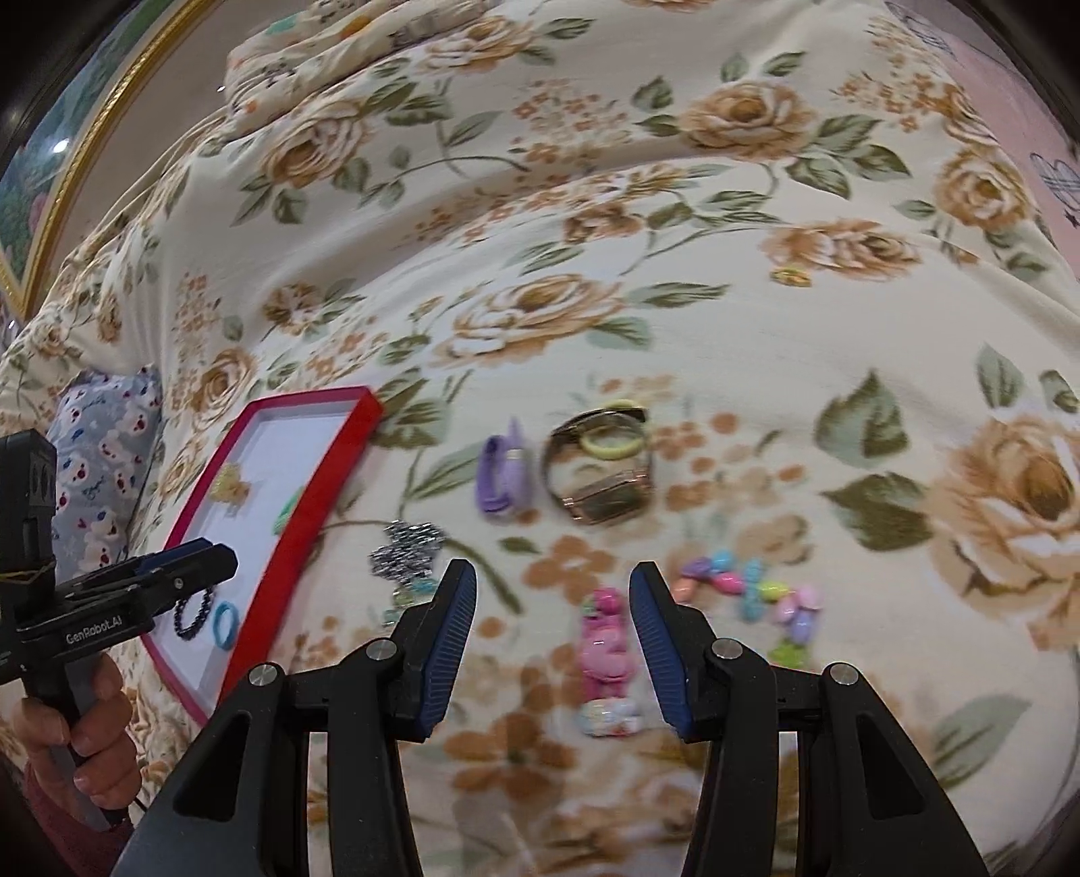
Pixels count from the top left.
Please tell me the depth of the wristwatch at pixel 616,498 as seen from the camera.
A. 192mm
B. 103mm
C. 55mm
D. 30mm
A
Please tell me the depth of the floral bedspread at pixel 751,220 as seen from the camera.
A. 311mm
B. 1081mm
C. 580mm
A
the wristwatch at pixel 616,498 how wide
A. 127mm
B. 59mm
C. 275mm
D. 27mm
B
